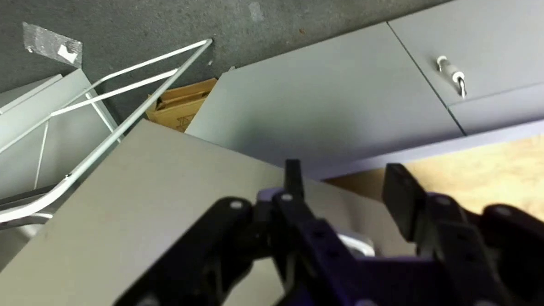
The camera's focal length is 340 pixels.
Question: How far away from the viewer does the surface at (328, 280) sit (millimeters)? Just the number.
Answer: 76

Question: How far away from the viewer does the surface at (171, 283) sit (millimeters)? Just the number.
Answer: 83

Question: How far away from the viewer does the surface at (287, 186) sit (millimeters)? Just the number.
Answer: 139

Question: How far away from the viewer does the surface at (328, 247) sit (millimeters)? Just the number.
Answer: 90

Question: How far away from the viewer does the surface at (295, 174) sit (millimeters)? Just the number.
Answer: 149

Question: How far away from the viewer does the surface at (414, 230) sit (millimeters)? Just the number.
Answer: 134

